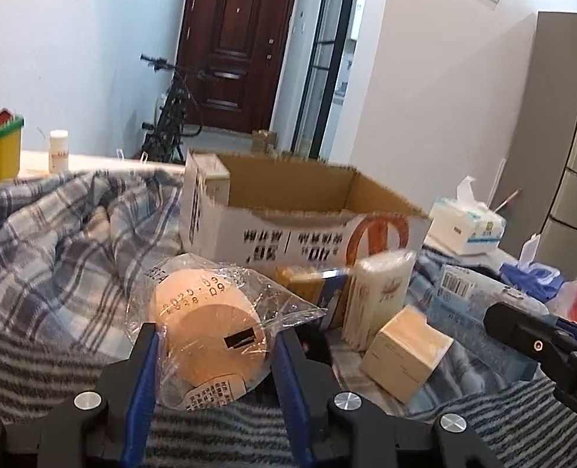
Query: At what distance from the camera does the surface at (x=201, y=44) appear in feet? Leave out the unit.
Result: 12
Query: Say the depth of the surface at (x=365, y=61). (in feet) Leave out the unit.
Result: 5
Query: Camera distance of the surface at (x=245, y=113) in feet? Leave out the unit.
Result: 13
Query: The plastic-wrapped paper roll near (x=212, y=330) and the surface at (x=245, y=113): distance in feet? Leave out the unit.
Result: 14
